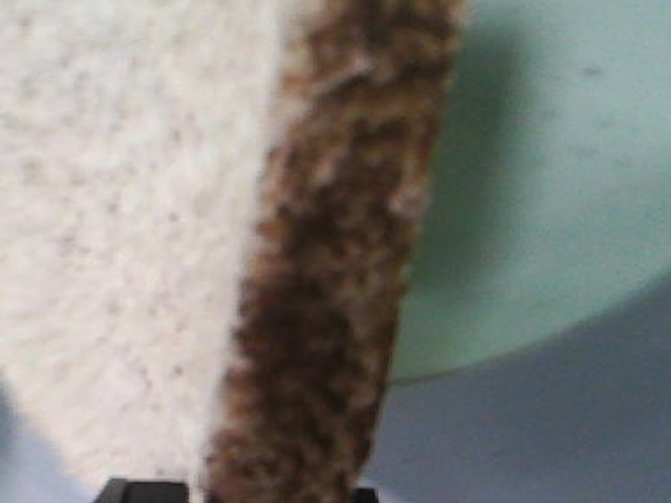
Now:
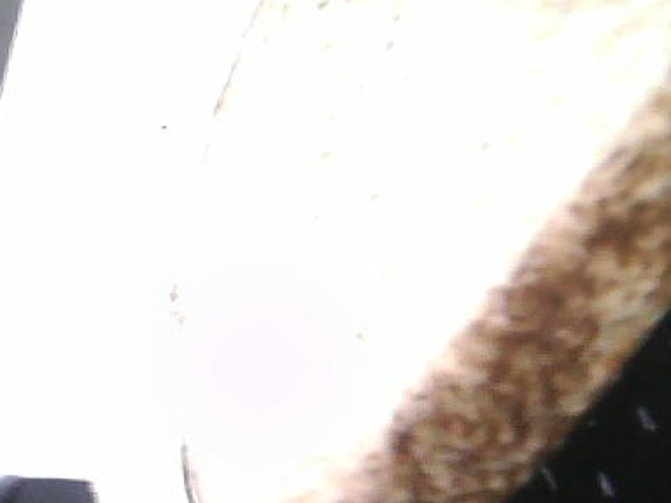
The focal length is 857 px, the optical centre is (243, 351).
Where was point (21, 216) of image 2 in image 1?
out of view
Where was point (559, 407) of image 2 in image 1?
moved
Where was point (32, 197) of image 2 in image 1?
out of view
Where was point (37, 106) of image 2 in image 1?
out of view
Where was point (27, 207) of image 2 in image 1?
out of view
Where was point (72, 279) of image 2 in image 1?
out of view
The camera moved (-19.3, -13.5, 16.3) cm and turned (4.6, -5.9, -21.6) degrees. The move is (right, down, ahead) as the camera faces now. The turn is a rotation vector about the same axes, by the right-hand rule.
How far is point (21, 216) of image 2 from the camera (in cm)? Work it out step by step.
In image 1: out of view, so can't triangulate
Estimated depth ≈ 46.7 cm
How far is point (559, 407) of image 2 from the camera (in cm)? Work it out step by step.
In image 1: it moved, so can't triangulate
Estimated depth ≈ 7.9 cm
